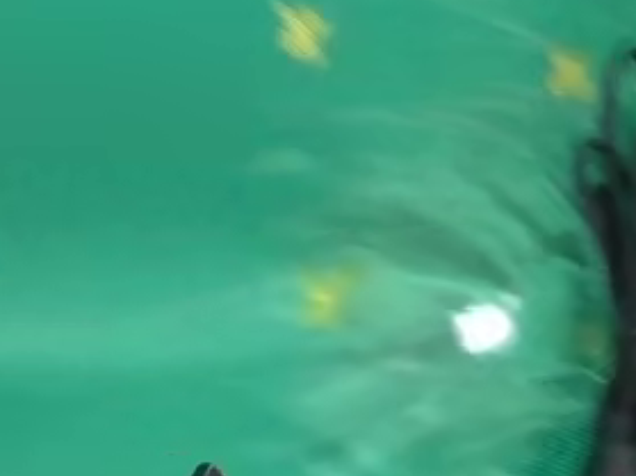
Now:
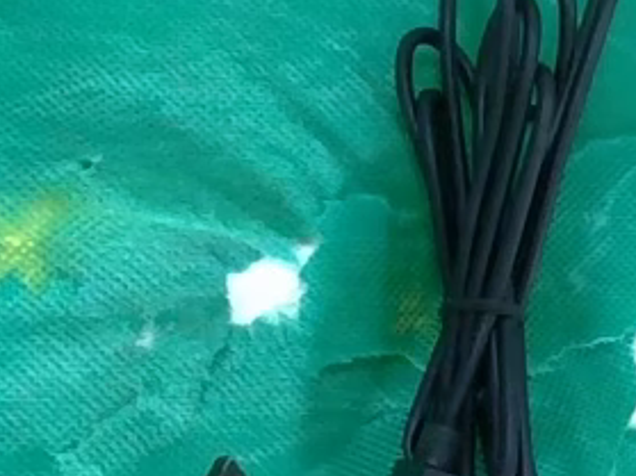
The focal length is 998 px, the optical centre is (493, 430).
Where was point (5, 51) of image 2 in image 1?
[310, 172]
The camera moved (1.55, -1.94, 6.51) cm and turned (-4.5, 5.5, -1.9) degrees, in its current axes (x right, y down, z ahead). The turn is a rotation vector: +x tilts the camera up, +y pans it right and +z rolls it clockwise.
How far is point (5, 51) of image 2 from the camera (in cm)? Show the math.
In image 1: (310, 172)
Lens distortion: small
With the camera's turn undone = (310, 172) rotated by (4.5, -5.5, 1.9) degrees = (214, 72)
Parallax in x = 214 - 5 = 209 px
Pixels from centre = 214 - 493 = -279 px
Depth = (focal length * move right - pixels from centre * move ahead) / parallax = (998 * 1.55 - (-279) * 6.51) / 209 = (1546.9 - (-1816.29)) / 209 = 3363.19 / 209 = 16.1 cm
